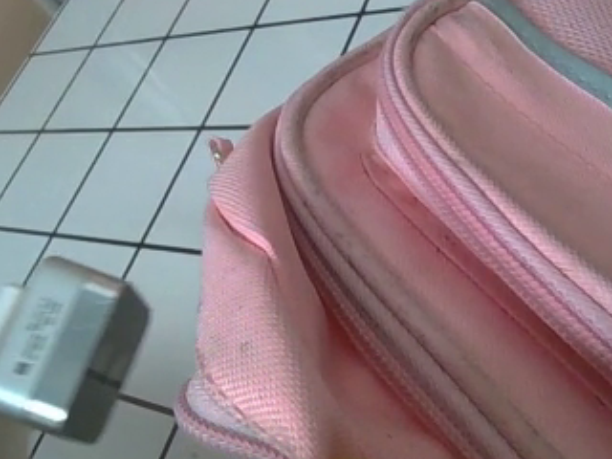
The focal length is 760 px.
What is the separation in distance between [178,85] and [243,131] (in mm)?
104

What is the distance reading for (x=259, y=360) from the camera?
0.348ft

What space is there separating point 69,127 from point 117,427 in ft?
1.02

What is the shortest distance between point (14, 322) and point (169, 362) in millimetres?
254

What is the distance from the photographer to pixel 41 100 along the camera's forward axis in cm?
70.4

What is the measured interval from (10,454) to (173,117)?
409 mm

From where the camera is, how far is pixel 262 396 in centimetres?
10.0

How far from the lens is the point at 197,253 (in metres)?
0.48

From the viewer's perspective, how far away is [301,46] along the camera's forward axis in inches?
21.56

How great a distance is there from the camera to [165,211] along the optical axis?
1.710ft

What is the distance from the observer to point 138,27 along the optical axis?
2.252 feet

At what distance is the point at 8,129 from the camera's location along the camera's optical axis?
2.314 ft

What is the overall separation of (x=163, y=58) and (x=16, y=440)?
0.48 m

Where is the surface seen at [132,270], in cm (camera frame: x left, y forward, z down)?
(11.5, 50.4, 2.7)

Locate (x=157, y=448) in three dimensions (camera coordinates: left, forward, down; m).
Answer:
(0.081, 0.412, 0.120)

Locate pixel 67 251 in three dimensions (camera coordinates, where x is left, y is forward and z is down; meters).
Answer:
(0.174, 0.552, 0.016)

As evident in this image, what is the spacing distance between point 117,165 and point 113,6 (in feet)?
0.77

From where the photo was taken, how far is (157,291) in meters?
0.48
